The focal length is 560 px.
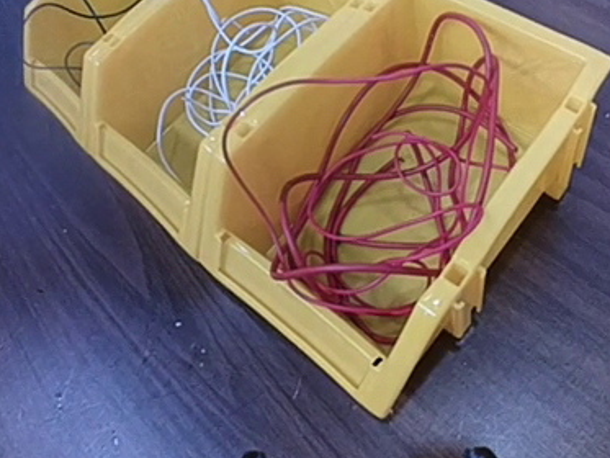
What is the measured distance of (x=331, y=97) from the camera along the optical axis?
0.262m

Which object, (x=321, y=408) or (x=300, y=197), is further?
(x=300, y=197)

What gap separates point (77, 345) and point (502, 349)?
0.782 ft

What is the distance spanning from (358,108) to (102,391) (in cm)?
21.2

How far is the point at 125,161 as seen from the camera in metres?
0.308

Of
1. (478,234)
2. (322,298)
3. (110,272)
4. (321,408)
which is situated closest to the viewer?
(478,234)

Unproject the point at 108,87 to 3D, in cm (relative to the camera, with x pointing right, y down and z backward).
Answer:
(-11.8, -8.1, -30.9)

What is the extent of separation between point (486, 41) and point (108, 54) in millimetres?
208

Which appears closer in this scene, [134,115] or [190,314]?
[190,314]

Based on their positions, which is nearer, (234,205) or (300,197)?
(234,205)

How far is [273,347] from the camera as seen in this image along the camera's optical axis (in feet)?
0.915

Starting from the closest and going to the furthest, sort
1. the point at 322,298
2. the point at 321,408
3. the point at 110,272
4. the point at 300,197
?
the point at 322,298 → the point at 321,408 → the point at 300,197 → the point at 110,272

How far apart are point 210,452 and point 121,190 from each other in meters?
0.178

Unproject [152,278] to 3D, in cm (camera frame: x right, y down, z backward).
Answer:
(-8.9, 3.0, -31.7)

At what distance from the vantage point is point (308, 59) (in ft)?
0.821

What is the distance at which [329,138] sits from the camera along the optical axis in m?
0.280

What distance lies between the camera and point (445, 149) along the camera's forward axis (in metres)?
0.251

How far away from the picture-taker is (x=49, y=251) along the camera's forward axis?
34.9 cm

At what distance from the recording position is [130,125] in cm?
33.5

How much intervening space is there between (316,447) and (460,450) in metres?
0.067

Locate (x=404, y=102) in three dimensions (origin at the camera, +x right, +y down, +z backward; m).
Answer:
(0.057, -0.072, -0.307)

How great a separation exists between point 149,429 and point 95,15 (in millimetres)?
306

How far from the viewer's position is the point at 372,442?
9.67 inches
